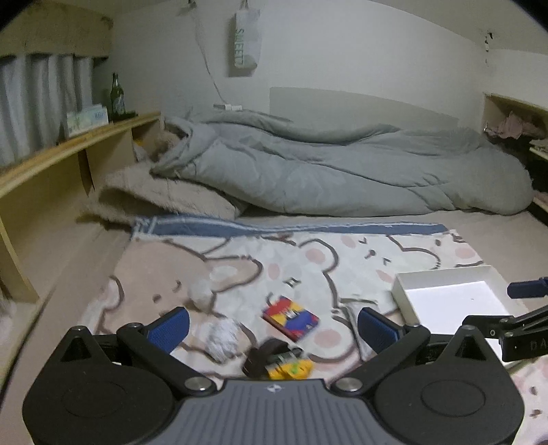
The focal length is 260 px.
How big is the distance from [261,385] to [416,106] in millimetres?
1554

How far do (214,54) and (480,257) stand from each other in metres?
1.398

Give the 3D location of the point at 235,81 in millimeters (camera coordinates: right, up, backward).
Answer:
(-184, 822, -1044)

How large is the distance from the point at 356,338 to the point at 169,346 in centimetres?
37.8

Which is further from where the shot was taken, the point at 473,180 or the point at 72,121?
the point at 473,180

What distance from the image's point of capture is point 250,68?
39.89 inches

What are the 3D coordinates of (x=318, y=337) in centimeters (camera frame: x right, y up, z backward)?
(7.9, -15.1, -42.2)

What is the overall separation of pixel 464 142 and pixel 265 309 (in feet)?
4.487

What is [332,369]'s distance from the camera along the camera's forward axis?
1.201 feet

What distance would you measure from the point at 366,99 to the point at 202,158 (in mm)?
947

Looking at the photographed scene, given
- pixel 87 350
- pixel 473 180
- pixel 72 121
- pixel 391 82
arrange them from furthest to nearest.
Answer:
pixel 391 82 > pixel 473 180 > pixel 72 121 > pixel 87 350

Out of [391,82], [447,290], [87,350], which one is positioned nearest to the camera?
[87,350]

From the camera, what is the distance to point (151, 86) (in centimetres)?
100.6

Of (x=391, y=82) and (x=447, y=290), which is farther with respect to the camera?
(x=391, y=82)

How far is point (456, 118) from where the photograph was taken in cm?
112.8

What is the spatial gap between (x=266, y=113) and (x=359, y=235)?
33.08 inches

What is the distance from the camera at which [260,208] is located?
0.871 meters

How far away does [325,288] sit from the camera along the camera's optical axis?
526 millimetres

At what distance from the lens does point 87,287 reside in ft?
1.519

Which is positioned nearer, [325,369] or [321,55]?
[325,369]

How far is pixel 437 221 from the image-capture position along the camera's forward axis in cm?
79.3

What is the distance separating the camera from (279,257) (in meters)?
0.603

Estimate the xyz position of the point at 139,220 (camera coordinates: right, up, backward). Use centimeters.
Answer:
(-38.5, 8.4, -66.6)
